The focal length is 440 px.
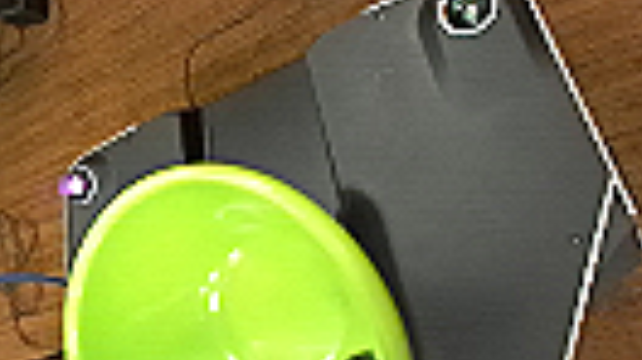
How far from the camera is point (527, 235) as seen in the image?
372 millimetres

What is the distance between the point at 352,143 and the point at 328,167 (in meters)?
0.051

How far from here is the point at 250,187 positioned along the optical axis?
13.8cm

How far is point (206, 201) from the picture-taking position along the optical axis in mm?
150

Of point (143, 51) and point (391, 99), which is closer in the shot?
point (391, 99)

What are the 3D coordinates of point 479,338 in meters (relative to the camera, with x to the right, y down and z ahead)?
(0.133, 0.134, 0.373)

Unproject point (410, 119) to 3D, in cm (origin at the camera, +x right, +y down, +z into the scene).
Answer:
(9.0, -6.1, 44.0)

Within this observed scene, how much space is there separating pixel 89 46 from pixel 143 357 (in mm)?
991

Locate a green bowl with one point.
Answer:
(231, 294)

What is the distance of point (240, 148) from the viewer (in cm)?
57.4

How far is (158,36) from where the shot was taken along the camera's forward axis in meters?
0.899

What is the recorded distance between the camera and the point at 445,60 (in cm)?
43.6

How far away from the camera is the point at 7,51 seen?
1.065 meters

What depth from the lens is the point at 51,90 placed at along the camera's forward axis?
100.5 cm

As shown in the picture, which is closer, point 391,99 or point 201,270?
point 201,270

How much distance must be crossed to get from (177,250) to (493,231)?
304 mm

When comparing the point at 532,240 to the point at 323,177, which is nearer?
the point at 532,240

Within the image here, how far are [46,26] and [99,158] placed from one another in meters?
0.612
